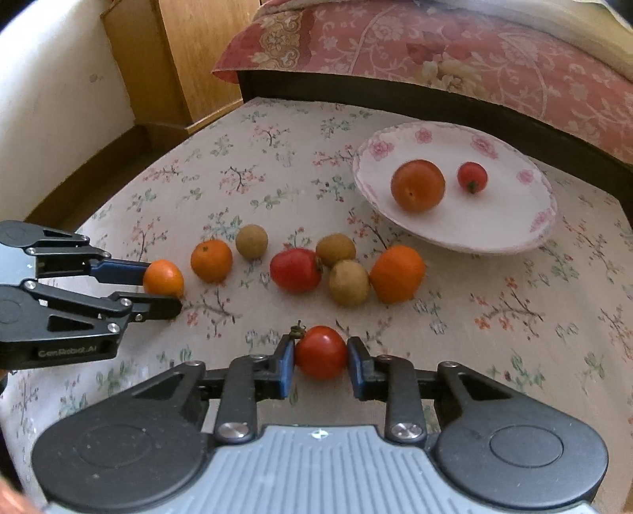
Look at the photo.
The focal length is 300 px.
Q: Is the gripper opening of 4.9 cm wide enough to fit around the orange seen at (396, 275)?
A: yes
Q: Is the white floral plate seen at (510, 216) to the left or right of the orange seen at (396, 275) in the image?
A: right
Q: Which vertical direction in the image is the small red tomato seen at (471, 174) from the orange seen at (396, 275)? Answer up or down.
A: up
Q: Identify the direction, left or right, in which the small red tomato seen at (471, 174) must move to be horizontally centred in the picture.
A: left
